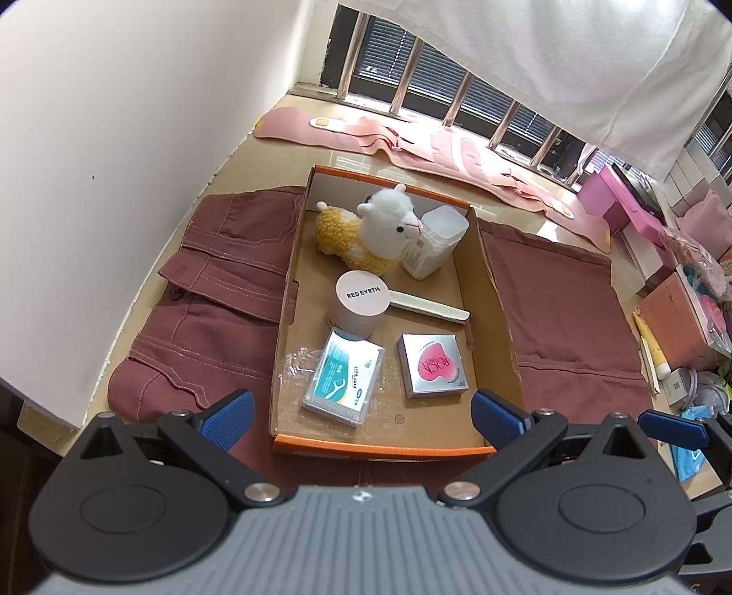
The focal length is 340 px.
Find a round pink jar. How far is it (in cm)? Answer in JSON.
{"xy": [359, 302], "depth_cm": 32.4}
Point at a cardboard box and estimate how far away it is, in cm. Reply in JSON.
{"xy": [497, 316], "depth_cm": 35.6}
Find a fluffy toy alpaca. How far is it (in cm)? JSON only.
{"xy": [366, 229], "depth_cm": 34.3}
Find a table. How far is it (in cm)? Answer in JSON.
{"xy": [348, 160], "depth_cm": 56.5}
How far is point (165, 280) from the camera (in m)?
0.346
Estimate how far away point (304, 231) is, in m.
0.425
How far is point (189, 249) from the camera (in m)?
0.359
